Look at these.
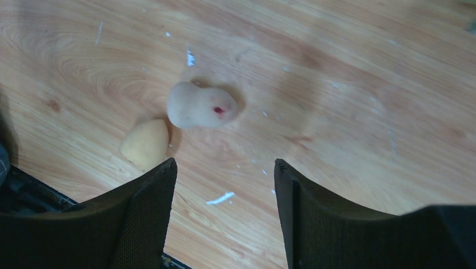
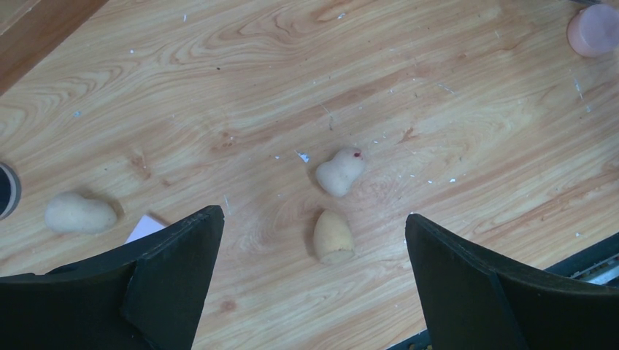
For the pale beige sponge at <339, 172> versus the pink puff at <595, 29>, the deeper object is the pink puff.
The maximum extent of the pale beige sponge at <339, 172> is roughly 5.0 cm.
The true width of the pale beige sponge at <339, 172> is 3.2 cm.
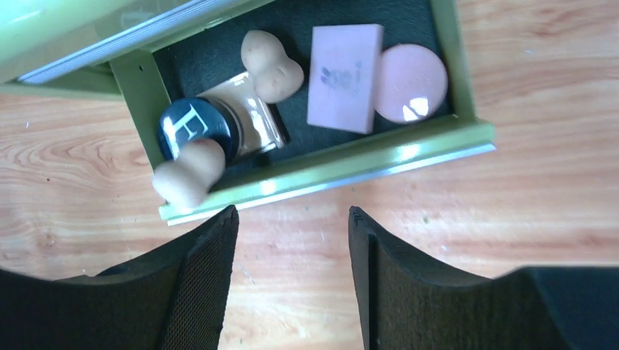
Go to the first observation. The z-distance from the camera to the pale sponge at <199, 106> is 18.3 cm.
